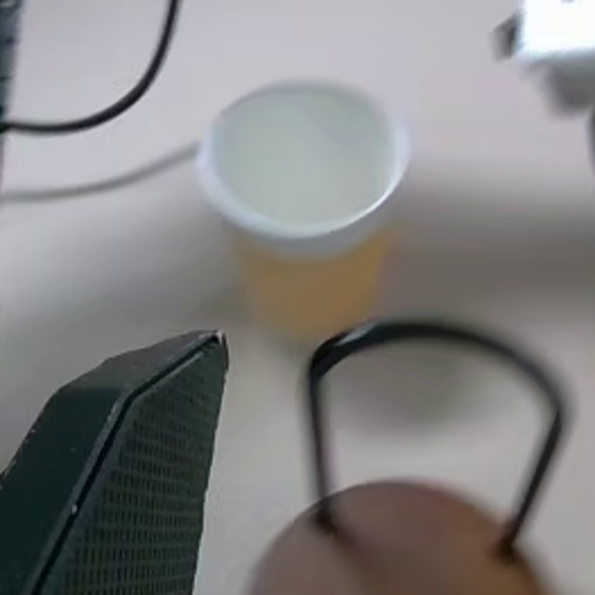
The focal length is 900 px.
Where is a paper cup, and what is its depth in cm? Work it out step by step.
Position in the image: (306, 159)
Edge pixels: (265, 322), (321, 84)
Apparent size = √((321 - 265)² + (322 - 84)²) = 244 px
Actual size ≈ 9.8 cm
Depth = focal length × actual size / apparent size = 900 × 9.8 / 244 = 36.1 cm
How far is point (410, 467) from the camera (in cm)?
33.5
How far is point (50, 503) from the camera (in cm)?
6.6
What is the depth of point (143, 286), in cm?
38.2
